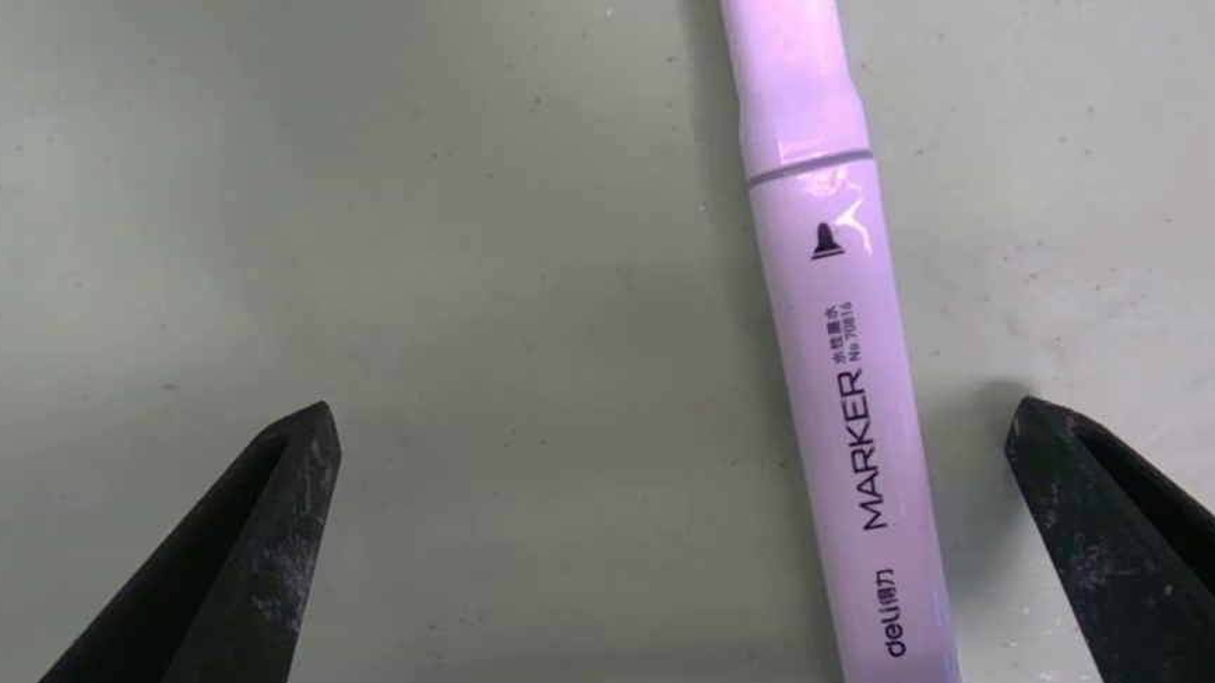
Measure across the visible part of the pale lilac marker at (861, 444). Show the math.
Physical span: about 1.6 cm
Opposite edges: (799, 455), (920, 434)
Span in pixels = sqrt((920 - 799)^2 + (455 - 434)^2) = 123 px
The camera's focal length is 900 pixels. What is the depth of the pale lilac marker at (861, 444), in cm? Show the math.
Depth = focal length * physical span / span in pixels = 900 * 1.6 / 123 = 11.7 cm
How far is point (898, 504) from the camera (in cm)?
11.6
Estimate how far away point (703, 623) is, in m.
0.138
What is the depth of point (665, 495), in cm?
13.5
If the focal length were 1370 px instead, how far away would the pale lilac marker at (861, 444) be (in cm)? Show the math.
Depth = focal length * physical span / span in pixels = 1370 * 1.6 / 123 = 17.8 cm
